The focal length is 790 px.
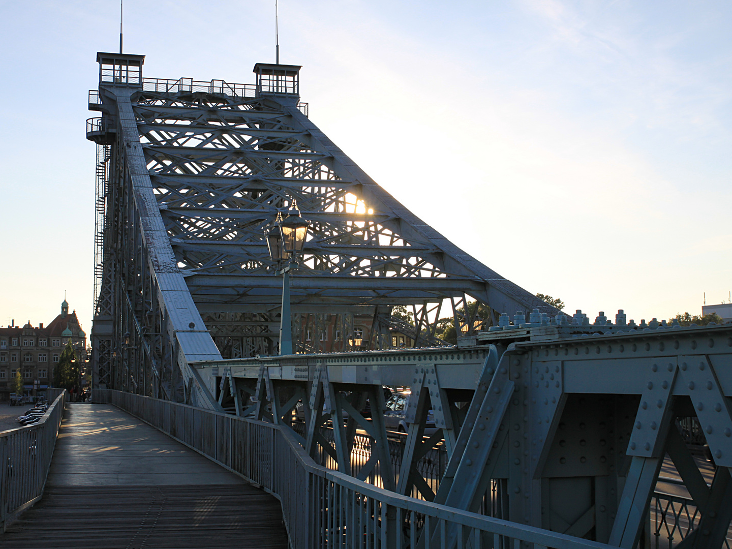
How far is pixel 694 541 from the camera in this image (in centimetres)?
447

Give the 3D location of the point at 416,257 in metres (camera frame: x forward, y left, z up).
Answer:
(23.51, -1.50, 0.49)

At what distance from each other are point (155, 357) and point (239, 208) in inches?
246

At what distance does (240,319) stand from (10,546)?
30996 millimetres

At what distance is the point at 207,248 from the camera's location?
22.9 metres

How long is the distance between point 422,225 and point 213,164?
37.5ft

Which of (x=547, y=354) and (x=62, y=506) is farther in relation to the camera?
(x=62, y=506)

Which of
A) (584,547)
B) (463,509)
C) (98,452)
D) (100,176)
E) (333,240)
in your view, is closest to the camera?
(584,547)

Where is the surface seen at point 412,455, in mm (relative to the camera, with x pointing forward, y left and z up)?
(6326, -366, -1441)

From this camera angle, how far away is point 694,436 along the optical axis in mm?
24319

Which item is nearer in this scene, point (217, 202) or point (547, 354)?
point (547, 354)

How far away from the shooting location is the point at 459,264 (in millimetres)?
21973

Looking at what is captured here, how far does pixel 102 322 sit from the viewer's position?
179ft

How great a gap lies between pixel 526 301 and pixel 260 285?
21.9 feet

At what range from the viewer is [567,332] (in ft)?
15.7

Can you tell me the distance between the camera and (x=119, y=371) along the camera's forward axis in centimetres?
4377

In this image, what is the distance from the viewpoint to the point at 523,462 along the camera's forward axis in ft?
16.3

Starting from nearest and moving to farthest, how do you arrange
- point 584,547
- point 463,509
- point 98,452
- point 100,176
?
point 584,547
point 463,509
point 98,452
point 100,176

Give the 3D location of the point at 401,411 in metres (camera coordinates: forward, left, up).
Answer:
(37.46, -1.67, -6.47)

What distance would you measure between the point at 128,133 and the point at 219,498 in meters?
26.0

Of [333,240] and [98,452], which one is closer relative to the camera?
[98,452]

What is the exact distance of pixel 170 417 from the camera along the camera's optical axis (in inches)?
678

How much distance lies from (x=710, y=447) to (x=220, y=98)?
37851 mm
